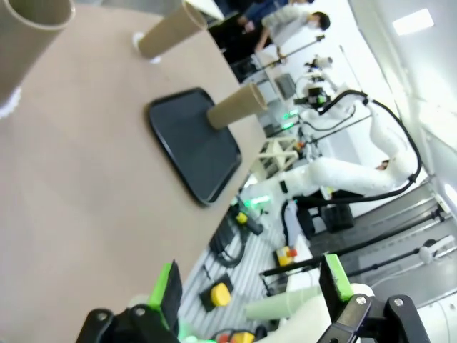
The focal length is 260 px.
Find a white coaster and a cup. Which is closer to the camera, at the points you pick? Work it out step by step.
White coaster: pixel (137, 37), depth ≈ 57.5 cm
Cup: pixel (245, 103), depth ≈ 68.0 cm
Comparison: 57.5 < 68.0
Answer: white coaster
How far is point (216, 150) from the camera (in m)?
0.71
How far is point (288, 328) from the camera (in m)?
0.38
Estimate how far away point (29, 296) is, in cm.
20.6
